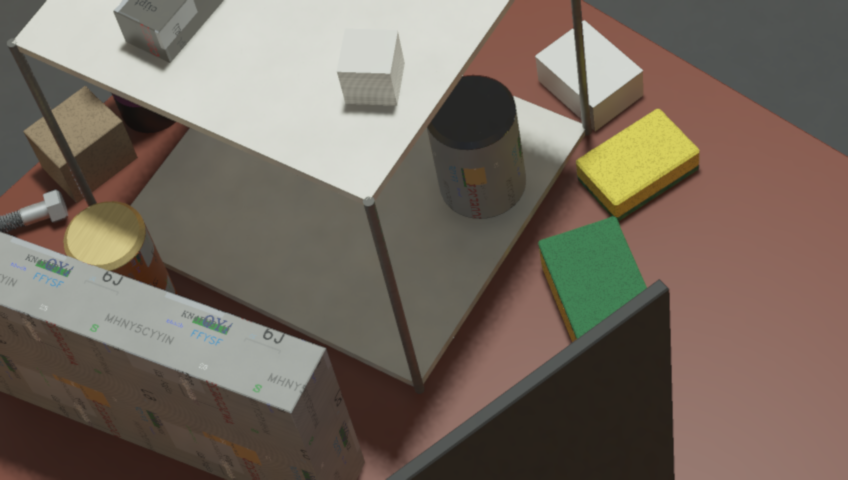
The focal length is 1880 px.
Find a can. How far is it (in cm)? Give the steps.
Position in the image: (478, 148)
Edge pixels: (432, 152), (520, 140)
Apparent size = sqrt((520 - 432)**2 + (152 - 140)**2) = 89 px
Actual size ~ 7.2 cm
Depth = focal length * actual size / apparent size = 1880 * 7.2 / 89 = 152.1 cm
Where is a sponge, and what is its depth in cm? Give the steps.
Position in the image: (590, 273)
Edge pixels: (552, 292), (634, 259)
Apparent size = sqrt((634 - 552)**2 + (292 - 259)**2) = 88 px
Actual size ~ 7.2 cm
Depth = focal length * actual size / apparent size = 1880 * 7.2 / 88 = 153.8 cm
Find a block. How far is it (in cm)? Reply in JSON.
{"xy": [603, 75], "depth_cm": 161.0}
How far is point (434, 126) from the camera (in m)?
1.500
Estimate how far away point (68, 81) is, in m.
2.739
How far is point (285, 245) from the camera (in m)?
1.590
